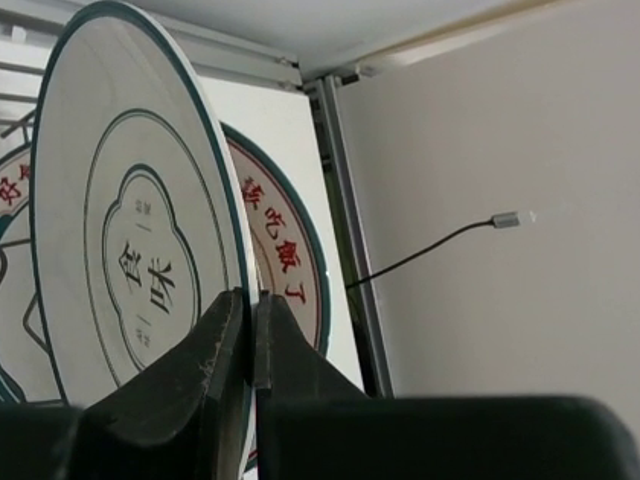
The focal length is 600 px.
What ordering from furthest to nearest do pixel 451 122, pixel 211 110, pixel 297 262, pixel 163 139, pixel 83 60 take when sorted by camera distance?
pixel 451 122 > pixel 297 262 > pixel 83 60 > pixel 163 139 > pixel 211 110

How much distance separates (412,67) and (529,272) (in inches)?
13.28

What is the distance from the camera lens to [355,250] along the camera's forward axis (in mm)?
937

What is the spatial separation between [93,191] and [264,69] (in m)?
0.492

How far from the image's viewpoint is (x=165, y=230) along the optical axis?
0.182m

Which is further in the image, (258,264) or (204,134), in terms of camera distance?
(258,264)

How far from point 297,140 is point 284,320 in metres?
0.578

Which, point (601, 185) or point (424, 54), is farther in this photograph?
point (424, 54)

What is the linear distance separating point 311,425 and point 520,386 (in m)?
0.893

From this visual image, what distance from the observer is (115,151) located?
0.195m

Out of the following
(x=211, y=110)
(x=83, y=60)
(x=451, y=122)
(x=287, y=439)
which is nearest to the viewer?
(x=287, y=439)

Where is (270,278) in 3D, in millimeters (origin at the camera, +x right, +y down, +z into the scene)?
(-25, 19, 298)

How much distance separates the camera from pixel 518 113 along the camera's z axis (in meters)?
0.827

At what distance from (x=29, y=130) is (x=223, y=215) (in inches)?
10.91

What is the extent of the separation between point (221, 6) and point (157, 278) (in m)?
0.457

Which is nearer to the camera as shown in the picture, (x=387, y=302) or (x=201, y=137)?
(x=201, y=137)

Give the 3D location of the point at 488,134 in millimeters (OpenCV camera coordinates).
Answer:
(234, -147, 849)

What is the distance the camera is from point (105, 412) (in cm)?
7.4

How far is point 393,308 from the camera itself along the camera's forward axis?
0.938m

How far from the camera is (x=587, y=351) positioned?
813 mm

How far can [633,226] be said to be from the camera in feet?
2.545

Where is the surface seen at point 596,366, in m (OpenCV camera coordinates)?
(0.361, 0.165, 0.808)

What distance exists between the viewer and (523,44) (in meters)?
0.814
